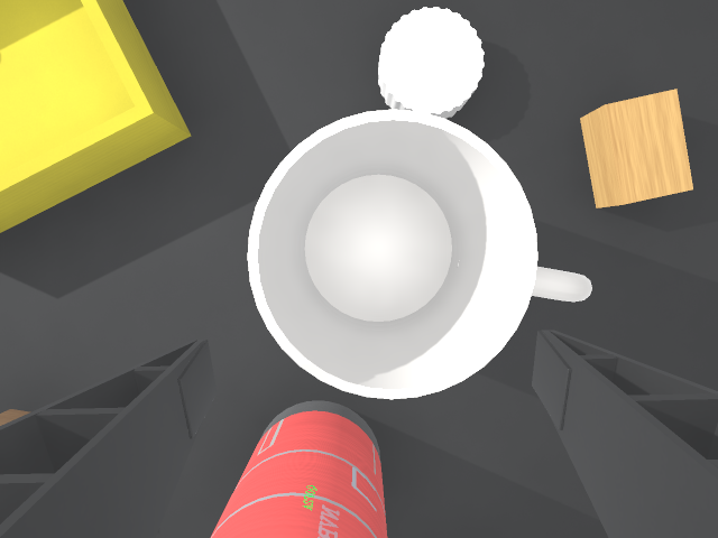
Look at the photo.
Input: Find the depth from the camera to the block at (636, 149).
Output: 0.210m.
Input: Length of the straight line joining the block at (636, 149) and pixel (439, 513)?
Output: 0.216m.
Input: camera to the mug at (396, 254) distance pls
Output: 0.234m.
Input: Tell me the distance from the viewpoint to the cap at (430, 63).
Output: 0.212m.
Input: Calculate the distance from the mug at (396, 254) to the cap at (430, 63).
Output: 0.095m.
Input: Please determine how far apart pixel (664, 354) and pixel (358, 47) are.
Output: 0.232m.
